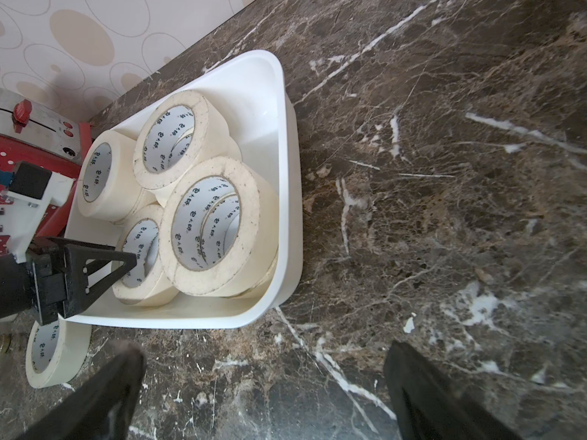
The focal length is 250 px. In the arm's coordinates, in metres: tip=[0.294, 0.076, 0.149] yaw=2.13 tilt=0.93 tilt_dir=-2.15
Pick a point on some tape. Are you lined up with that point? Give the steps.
Tape: at (44, 371)
Where the gripper would land, going straight down: (351, 334)
Gap right in the picture ≈ -0.429 m
Gap up in the picture ≈ -0.064 m
Picture right, in the arm's axes = (cos(yaw), sin(yaw)) = (cos(2.13), sin(2.13)) = (-0.531, 0.848)
Picture up, in the arm's axes = (-sin(yaw), cos(yaw)) = (-0.848, -0.531)
Move = gap right · picture right + gap up · picture up = -0.429 · (-0.531, 0.848) + (-0.064) · (-0.848, -0.531) = (0.282, -0.330) m
New position = tip + move = (0.294, 0.076) + (0.282, -0.330) = (0.576, -0.254) m
Length of the move = √(0.282² + (-0.330)²) = 0.434 m
Lined up (within 0.02 m)? 0.434 ≥ 0.02, so no
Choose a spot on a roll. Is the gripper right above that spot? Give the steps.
Roll: at (197, 131)
Where the gripper would land, going straight down: (351, 334)
Gap right in the picture ≈ -0.120 m
Gap up in the picture ≈ 0.178 m
Picture right, in the arm's axes = (cos(yaw), sin(yaw)) = (cos(2.13), sin(2.13)) = (-0.531, 0.848)
Picture up, in the arm's axes = (-sin(yaw), cos(yaw)) = (-0.848, -0.531)
Move = gap right · picture right + gap up · picture up = -0.120 · (-0.531, 0.848) + 0.178 · (-0.848, -0.531) = (-0.087, -0.196) m
New position = tip + move = (0.294, 0.076) + (-0.087, -0.196) = (0.207, -0.120) m
Length of the move = √((-0.087)² + (-0.196)²) = 0.214 m
Lined up (within 0.02 m)? 0.214 ≥ 0.02, so no
